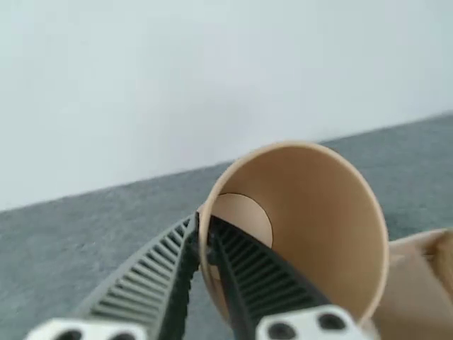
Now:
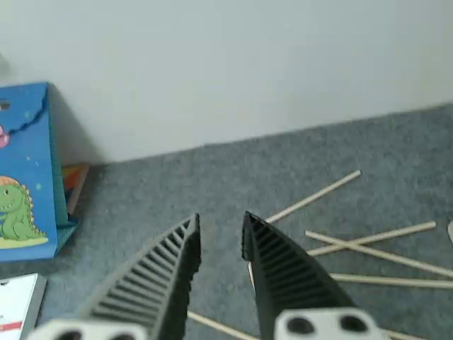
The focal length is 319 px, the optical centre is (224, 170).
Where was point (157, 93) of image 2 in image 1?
out of view
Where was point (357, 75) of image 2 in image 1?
[180, 124]
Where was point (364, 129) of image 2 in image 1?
[194, 188]
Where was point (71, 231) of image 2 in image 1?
out of view
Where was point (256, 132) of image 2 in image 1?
[47, 196]
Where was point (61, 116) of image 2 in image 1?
out of view
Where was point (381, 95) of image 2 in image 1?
[212, 147]
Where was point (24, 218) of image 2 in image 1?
out of view
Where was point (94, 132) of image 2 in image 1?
out of view
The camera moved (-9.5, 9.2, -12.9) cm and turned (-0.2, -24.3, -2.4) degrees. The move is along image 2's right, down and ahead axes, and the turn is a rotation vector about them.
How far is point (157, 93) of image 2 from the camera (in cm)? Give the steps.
Match in image 1: out of view, so can't triangulate
Estimated depth ≈ 51.5 cm
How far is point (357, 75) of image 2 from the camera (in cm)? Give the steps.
Match in image 1: (180, 124)
Lens distortion: small
Without the rotation = (180, 124) rotated by (0.2, 24.3, 2.4) degrees = (320, 122)
Parallax in y = 122 − 75 = 47 px
Pixels from centre = 122 − 170 = -48 px
Depth = (focal length × move down − pixels from centre × move ahead) / parallax = (319 × 9.2 − (-48) × (-12.9)) / 47 = (2934.8 − 619.2) / 47 = 2315.6 / 47 = 49.3 cm
